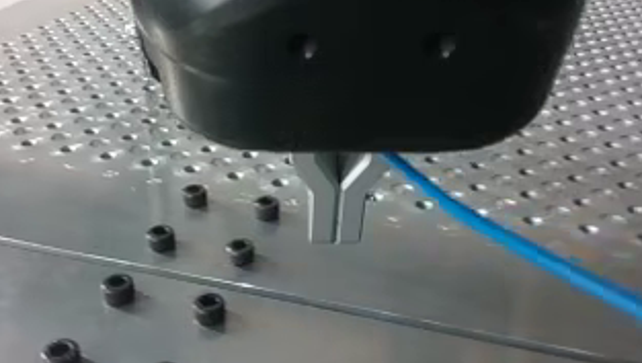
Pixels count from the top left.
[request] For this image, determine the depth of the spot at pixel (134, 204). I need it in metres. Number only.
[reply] 0.241
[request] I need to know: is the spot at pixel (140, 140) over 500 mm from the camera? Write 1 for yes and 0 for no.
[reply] 0
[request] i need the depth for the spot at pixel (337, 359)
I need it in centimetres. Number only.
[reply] 17.4
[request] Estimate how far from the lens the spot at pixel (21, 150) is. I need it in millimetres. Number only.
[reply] 276
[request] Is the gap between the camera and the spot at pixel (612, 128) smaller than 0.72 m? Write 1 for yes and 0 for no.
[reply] 1
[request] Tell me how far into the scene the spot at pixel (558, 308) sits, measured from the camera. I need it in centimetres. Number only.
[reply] 19.9
